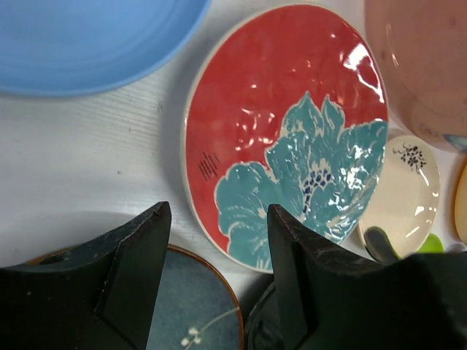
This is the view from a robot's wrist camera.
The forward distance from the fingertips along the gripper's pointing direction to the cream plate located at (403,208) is 4.6 inches.
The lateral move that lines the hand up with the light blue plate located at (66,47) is 3.3 inches to the left.
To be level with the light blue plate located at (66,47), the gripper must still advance 2.9 inches.
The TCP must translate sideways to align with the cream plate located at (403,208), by 8.9 inches to the right.
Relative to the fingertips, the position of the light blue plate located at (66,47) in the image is higher.
